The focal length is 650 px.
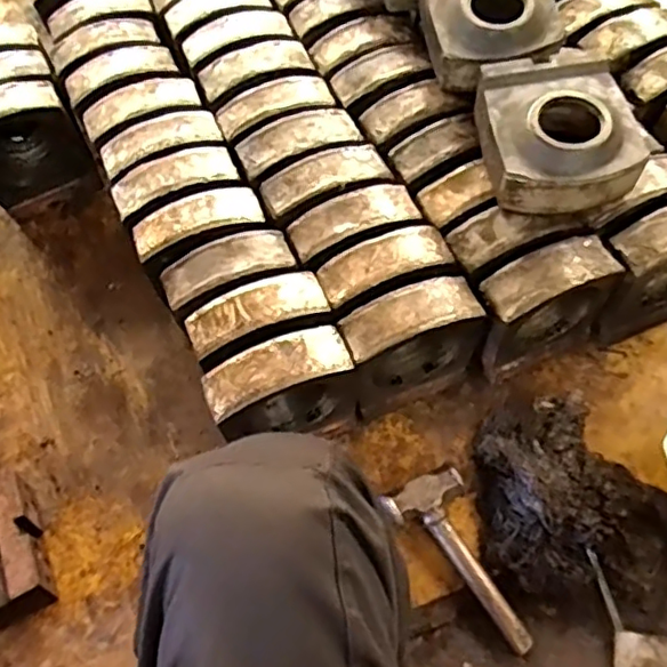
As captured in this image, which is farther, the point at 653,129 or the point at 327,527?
the point at 653,129

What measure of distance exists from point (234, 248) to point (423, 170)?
10.53 inches

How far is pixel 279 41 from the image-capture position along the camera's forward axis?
0.967 metres

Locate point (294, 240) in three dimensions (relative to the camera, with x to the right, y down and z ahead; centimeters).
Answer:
(-4.9, -11.6, 81.4)

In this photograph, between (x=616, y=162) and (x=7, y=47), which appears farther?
(x=7, y=47)

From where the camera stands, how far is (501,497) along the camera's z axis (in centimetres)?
80.8

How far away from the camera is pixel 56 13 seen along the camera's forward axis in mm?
1047

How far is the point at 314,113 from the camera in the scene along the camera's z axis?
0.884 metres

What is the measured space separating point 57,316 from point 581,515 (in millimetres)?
800

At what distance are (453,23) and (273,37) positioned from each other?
0.924 feet

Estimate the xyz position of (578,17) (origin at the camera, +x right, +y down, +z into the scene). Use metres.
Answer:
(0.362, -0.467, 0.963)

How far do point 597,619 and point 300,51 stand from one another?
85.3cm

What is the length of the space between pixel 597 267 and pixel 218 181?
0.481 metres

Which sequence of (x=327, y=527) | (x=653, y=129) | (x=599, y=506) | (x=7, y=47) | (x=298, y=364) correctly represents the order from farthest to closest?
1. (x=7, y=47)
2. (x=653, y=129)
3. (x=599, y=506)
4. (x=298, y=364)
5. (x=327, y=527)

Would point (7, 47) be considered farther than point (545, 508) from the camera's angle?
Yes

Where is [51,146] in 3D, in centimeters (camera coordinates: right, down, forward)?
(-44.9, -29.8, 104.0)

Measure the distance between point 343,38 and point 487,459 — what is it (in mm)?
635

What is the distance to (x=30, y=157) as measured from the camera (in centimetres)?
104.0

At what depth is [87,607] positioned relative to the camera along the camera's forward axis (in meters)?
0.787

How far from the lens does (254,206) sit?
0.836m

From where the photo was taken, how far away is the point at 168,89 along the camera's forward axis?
939 mm

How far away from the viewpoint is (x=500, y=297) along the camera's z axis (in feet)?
2.468

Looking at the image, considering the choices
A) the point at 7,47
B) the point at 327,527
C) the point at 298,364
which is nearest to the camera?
the point at 327,527
